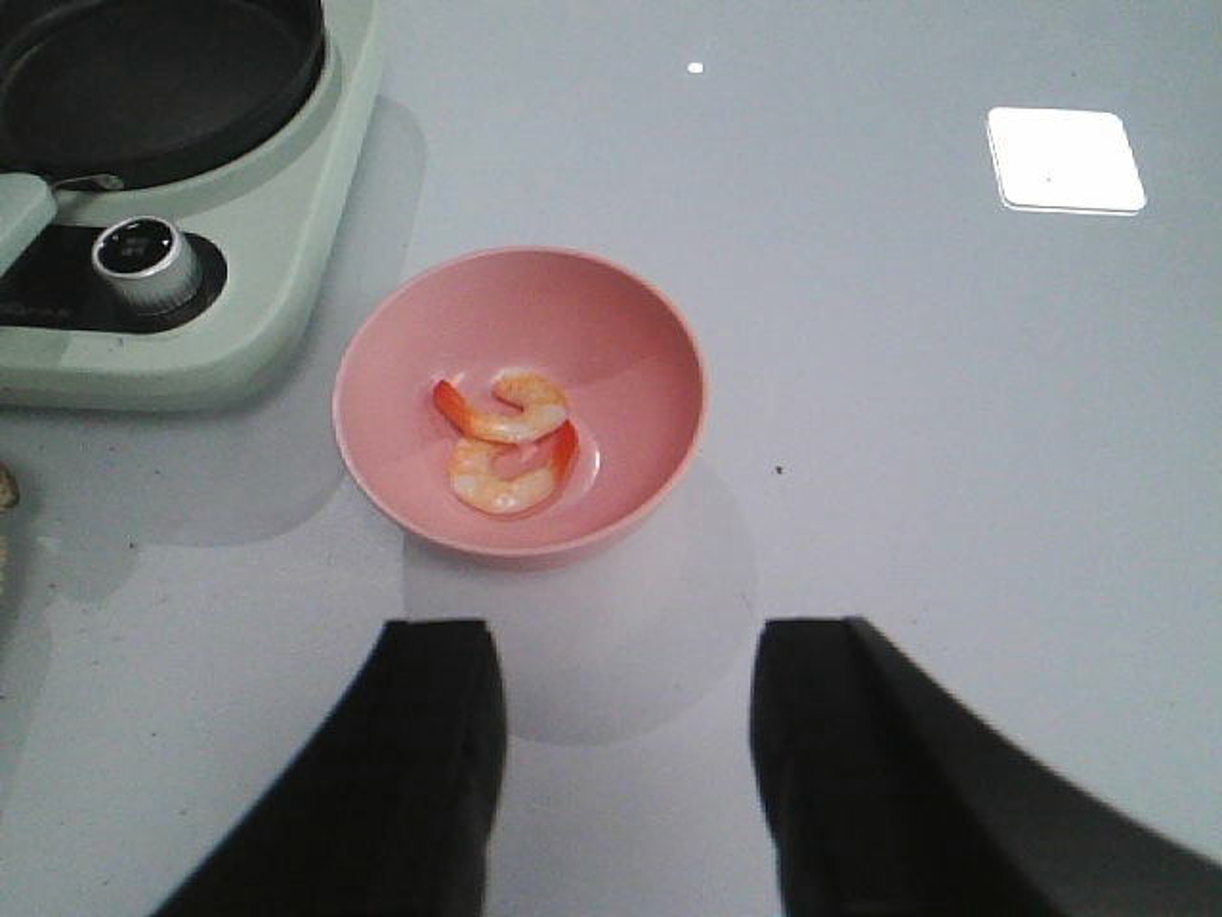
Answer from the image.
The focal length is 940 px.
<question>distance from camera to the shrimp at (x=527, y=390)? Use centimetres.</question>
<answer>38.4 centimetres.</answer>
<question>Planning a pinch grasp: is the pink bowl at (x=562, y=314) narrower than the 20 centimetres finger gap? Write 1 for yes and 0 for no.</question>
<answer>1</answer>
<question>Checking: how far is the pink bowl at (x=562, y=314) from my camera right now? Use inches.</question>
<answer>Somewhere near 15.1 inches.</answer>
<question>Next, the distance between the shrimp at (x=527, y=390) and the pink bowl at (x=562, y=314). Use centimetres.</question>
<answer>Approximately 3.4 centimetres.</answer>
